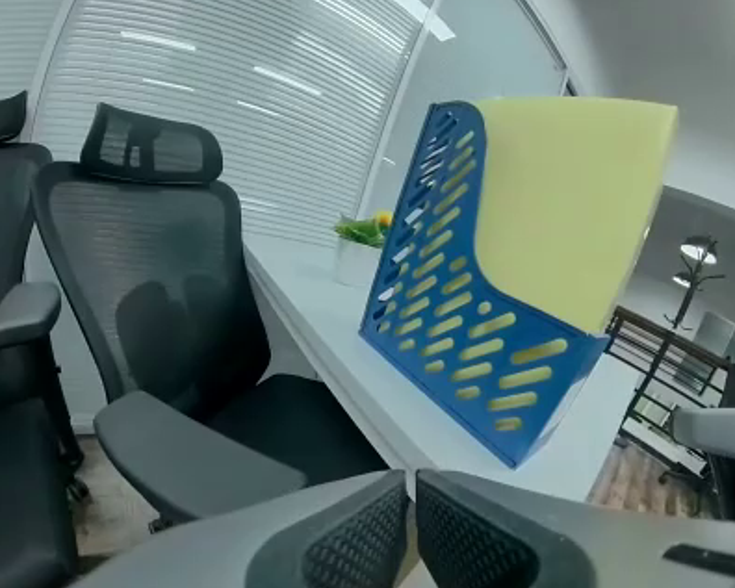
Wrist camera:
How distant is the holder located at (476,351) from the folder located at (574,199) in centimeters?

14.5

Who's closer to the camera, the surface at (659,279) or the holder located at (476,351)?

holder located at (476,351)

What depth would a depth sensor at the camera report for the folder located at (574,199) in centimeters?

17.8

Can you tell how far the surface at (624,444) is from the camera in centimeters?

143.5

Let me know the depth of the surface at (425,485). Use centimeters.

8.4

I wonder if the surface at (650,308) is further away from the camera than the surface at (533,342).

yes

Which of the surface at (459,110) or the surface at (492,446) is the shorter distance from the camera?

surface at (492,446)

